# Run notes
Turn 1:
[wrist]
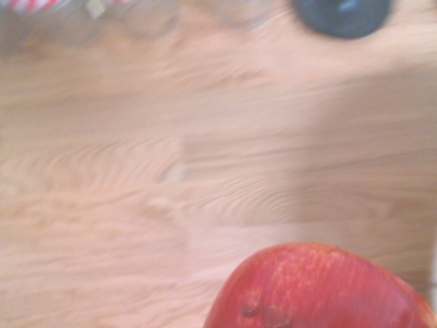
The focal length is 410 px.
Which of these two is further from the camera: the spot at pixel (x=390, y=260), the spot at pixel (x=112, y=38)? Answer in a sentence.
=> Depth comparison of the spot at pixel (x=390, y=260) and the spot at pixel (x=112, y=38): the farther is the spot at pixel (x=112, y=38).
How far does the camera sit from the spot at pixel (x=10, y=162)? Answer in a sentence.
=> The camera depth at the spot at pixel (x=10, y=162) is 16.8 in.
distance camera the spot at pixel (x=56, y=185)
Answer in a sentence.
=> The spot at pixel (x=56, y=185) is at a depth of 16.4 in.
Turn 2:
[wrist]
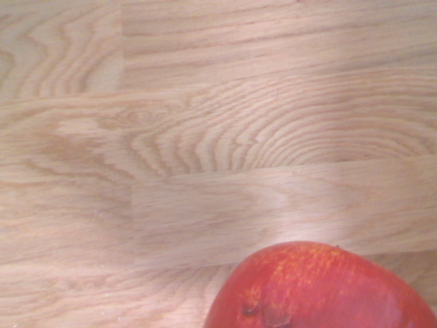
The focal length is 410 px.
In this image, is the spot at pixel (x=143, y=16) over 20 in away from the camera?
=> no
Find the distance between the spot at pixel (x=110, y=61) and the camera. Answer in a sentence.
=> The spot at pixel (x=110, y=61) sits 8.6 in from the camera.
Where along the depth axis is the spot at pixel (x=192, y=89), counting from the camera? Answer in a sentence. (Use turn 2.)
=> From the lens, the spot at pixel (x=192, y=89) is about 8.5 in away.
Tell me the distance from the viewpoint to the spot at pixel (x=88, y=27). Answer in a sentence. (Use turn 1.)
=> The distance from the camera to the spot at pixel (x=88, y=27) is 16.7 in.
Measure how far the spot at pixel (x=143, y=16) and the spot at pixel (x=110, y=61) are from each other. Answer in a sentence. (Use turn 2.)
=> The distance of the spot at pixel (x=143, y=16) from the spot at pixel (x=110, y=61) is about 1.1 in.
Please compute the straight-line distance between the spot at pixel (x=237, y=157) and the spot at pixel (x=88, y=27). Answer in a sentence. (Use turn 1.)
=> The spot at pixel (x=237, y=157) and the spot at pixel (x=88, y=27) sit about 7.9 in from each other.
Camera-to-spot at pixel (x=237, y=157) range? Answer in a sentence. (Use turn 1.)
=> The depth of the spot at pixel (x=237, y=157) is 16.0 in.
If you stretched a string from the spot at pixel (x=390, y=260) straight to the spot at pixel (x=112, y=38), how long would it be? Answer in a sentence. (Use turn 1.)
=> distance from the spot at pixel (x=390, y=260) to the spot at pixel (x=112, y=38) is roughly 13.5 in
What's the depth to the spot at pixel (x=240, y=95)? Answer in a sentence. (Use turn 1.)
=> The camera sees the spot at pixel (x=240, y=95) at a depth of 16.0 in.
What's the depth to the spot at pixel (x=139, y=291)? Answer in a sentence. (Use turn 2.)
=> The spot at pixel (x=139, y=291) lies at roughly 8.2 in from the camera.
